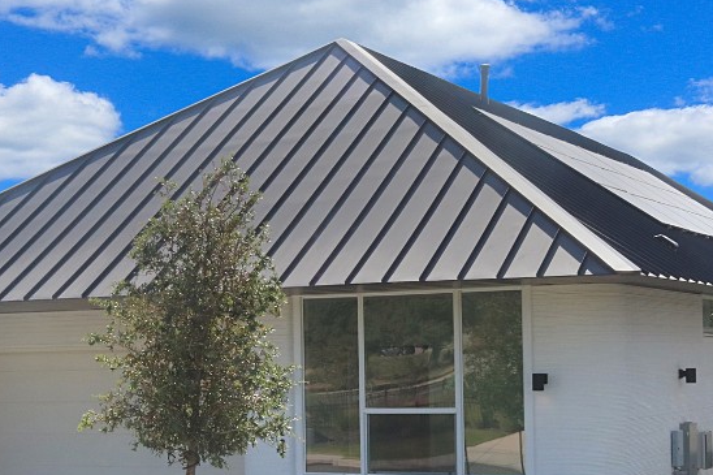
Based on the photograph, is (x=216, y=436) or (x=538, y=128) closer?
(x=216, y=436)

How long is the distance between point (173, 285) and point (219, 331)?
1.84ft

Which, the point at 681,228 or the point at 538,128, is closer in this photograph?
the point at 681,228

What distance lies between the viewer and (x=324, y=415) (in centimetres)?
1450

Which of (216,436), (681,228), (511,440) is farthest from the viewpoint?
(681,228)

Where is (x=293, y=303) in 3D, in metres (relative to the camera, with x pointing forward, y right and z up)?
(14.61, -0.70, -0.73)

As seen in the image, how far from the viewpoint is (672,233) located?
16419 millimetres

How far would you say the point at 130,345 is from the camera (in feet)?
38.9

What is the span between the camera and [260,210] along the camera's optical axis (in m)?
15.5

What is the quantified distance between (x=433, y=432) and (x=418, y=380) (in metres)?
0.57

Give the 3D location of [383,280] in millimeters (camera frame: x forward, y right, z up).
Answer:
(13226, 263, -429)

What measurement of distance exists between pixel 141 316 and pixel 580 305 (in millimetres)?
4574

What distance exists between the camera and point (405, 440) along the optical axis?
46.2 feet

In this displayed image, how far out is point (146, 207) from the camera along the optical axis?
652 inches

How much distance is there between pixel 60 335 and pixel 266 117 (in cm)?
397

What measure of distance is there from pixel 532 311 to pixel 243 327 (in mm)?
3406

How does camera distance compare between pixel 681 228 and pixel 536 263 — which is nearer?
pixel 536 263

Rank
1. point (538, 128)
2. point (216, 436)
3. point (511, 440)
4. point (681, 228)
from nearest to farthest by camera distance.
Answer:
point (216, 436) < point (511, 440) < point (681, 228) < point (538, 128)

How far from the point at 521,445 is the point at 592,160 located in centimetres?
818

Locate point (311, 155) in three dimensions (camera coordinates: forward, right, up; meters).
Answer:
(16.24, -0.55, 0.99)

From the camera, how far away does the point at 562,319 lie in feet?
44.4

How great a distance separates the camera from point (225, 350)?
1158 cm

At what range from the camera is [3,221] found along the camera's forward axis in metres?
17.6
